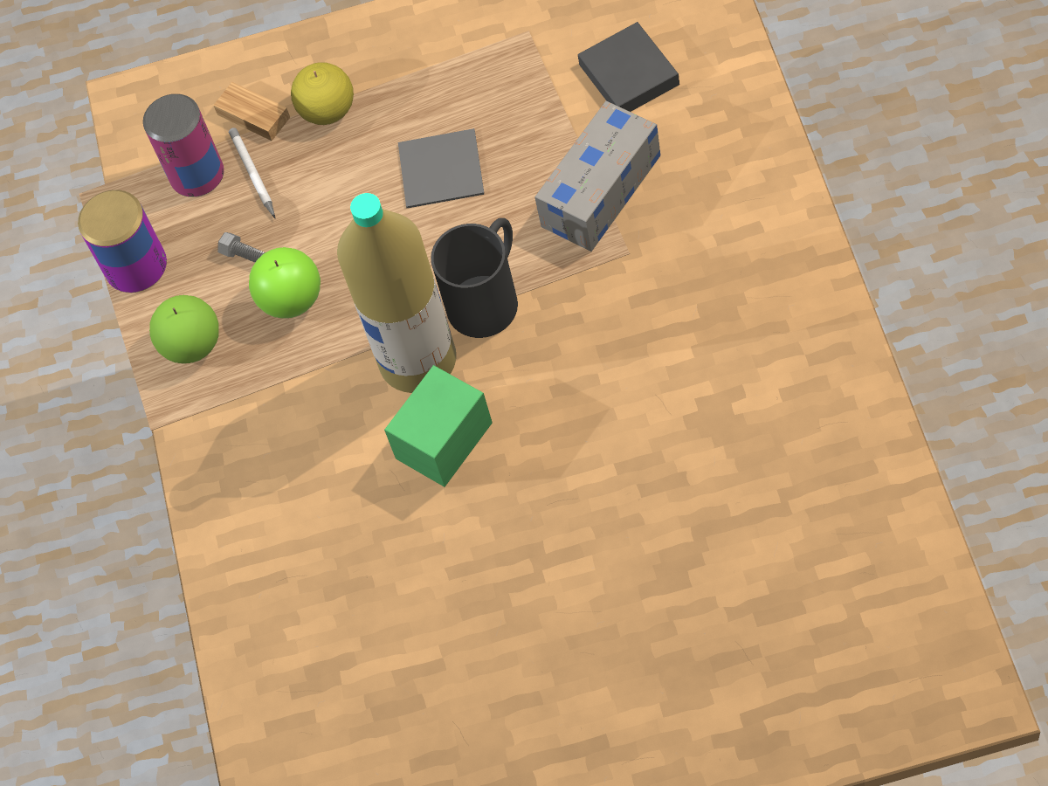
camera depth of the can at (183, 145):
2.48 m
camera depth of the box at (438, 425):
2.31 m
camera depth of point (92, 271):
3.54 m
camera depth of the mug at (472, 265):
2.45 m
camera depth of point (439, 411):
2.32 m
